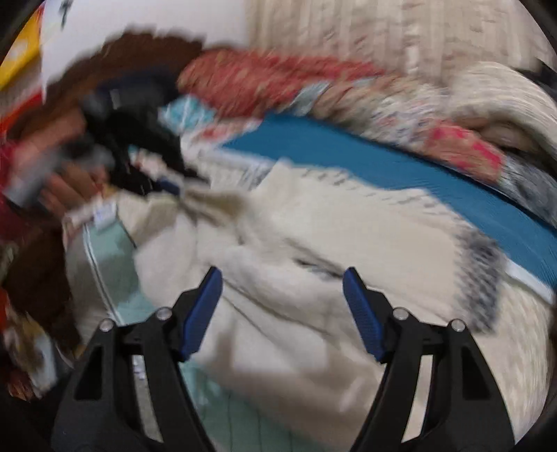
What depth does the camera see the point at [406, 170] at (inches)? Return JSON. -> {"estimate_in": 16.8}
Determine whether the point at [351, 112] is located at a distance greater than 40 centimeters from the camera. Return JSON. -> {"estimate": true}
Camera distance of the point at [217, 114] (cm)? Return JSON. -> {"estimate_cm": 80.0}
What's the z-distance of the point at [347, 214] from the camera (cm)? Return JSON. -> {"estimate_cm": 27.5}
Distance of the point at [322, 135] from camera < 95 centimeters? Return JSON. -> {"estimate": true}
